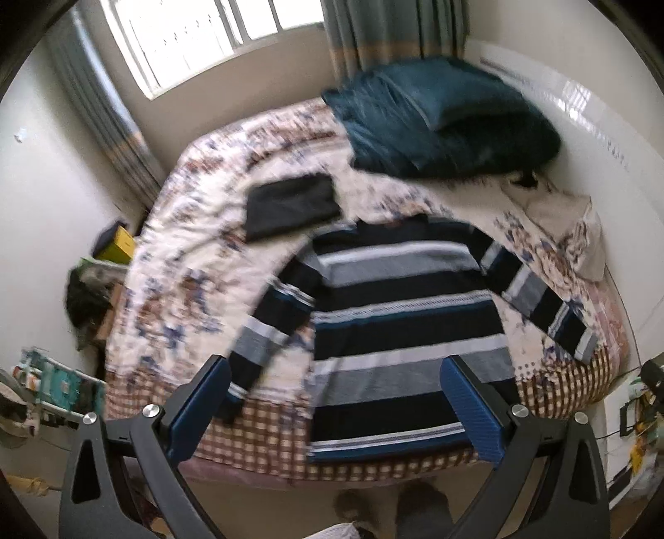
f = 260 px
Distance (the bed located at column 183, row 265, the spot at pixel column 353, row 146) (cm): 84.3
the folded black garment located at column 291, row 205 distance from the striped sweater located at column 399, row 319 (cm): 53.4
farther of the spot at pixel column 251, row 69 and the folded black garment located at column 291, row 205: spot at pixel column 251, row 69
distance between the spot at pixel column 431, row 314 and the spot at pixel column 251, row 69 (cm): 192.7
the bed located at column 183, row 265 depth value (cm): 83.7
